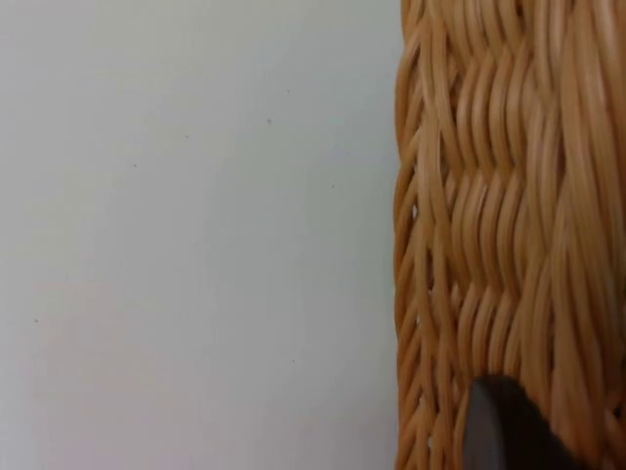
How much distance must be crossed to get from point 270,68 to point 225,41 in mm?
19

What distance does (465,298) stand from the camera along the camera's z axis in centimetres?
13.4

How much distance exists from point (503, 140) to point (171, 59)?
0.126 m

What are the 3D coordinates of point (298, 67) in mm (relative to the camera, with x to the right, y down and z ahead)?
(-7, -67, 225)

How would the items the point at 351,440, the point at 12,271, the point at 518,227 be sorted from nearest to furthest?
1. the point at 518,227
2. the point at 12,271
3. the point at 351,440

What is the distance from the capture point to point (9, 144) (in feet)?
0.599

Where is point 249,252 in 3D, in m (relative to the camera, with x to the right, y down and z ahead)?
(-0.025, 0.002, 0.225)

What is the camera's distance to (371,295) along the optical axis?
254mm

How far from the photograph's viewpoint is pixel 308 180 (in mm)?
233

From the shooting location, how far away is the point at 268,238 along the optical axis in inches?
8.97

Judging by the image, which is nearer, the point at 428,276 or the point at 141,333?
the point at 428,276

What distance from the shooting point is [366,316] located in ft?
0.834

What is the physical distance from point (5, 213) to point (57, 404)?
2.53 inches

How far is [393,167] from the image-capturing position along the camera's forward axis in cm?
25.1

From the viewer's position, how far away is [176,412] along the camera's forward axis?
0.716 ft

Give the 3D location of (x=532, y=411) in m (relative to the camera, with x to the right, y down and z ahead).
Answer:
(0.035, 0.027, 0.099)

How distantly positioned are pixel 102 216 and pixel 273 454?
0.116 m

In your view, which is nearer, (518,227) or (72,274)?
(518,227)

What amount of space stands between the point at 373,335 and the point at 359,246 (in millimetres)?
40

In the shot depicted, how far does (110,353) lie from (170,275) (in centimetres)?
3.3

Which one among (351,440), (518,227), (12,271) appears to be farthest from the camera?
(351,440)

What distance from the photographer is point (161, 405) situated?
21.6 centimetres
